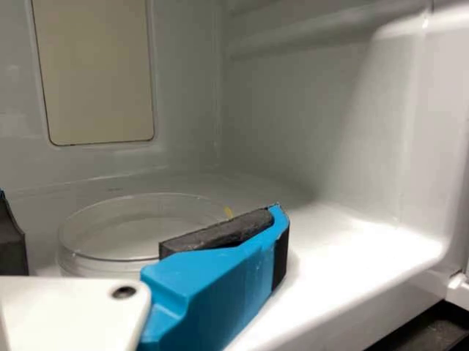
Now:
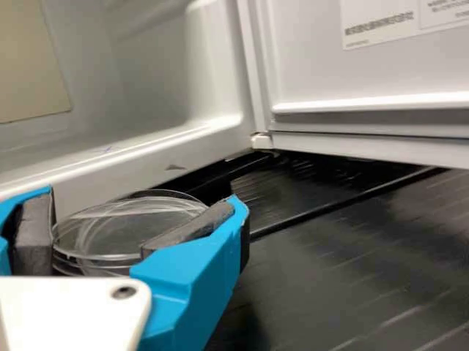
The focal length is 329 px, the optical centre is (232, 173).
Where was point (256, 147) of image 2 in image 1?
[451, 301]
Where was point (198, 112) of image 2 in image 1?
[343, 198]
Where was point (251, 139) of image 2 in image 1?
[449, 284]
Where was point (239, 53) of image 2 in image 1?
out of view
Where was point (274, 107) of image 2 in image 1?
out of view
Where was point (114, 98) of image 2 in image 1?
[210, 131]
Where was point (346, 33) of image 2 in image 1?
out of view
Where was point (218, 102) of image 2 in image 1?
[396, 200]
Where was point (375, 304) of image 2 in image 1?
out of view
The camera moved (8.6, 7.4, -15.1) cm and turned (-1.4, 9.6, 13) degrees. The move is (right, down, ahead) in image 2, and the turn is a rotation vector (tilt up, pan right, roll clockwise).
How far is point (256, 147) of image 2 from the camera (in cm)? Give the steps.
Match in image 1: (451, 301)
Lens distortion: small
With the camera's turn undone = (451, 301) rotated by (1.4, -9.6, -13) degrees = (397, 239)
Disparity in x = 397 - 256 = 141 px
Pixels from centre = 397 - 232 = 165 px
Depth = (focal length · move right - pixels from centre · move ahead) / disparity = (329 · 8.6 - 165 · (-15.1)) / 141 = (2829.4 - (-2491.5)) / 141 = 5320.9 / 141 = 37.7 cm
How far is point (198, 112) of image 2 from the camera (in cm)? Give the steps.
Match in image 1: (343, 198)
Lens distortion: small
With the camera's turn undone = (343, 198) rotated by (1.4, -9.6, -13) degrees = (286, 171)
Disparity in x = 286 - 198 = 88 px
Pixels from centre = 286 - 232 = 54 px
Depth = (focal length · move right - pixels from centre · move ahead) / disparity = (329 · 8.6 - 54 · (-15.1)) / 88 = (2829.4 - (-815.4)) / 88 = 3644.8 / 88 = 41.4 cm
